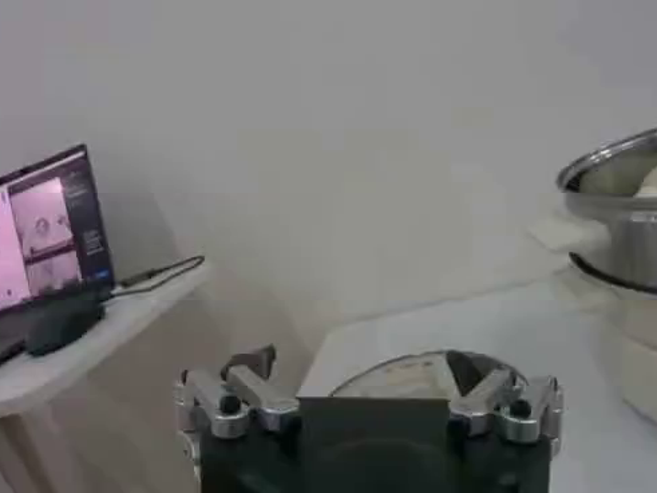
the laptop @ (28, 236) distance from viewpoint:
80.6 cm
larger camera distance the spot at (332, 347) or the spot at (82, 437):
the spot at (82, 437)
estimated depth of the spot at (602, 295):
36.2 cm
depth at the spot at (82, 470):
119.4 cm
